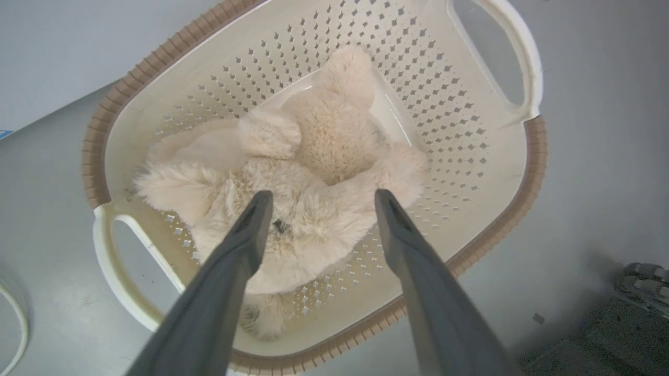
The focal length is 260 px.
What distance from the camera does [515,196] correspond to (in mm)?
194

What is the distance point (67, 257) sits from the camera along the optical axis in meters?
0.317

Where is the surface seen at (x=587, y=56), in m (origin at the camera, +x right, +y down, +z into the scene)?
(0.385, -0.187, 0.352)

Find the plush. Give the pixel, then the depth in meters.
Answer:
[319,135], 0.216 meters

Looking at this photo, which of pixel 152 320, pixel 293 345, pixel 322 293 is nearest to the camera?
pixel 152 320

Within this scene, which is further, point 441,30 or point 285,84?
point 285,84

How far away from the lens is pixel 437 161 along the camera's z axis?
0.295 m

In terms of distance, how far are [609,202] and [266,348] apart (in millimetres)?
518

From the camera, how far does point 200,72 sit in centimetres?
20.0

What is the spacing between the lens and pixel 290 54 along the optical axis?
0.808 feet

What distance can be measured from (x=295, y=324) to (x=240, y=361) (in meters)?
0.048

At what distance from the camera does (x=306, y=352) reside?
6.86 inches

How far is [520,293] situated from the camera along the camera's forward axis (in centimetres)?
36.2

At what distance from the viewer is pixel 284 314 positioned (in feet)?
0.702

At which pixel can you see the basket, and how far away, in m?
[533, 172], 0.188 m

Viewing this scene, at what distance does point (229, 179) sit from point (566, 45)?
0.493 meters

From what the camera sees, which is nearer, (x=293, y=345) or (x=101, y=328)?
(x=293, y=345)

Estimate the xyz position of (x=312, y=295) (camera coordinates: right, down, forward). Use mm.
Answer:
(-15, 104, 232)

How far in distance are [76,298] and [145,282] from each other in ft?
0.335
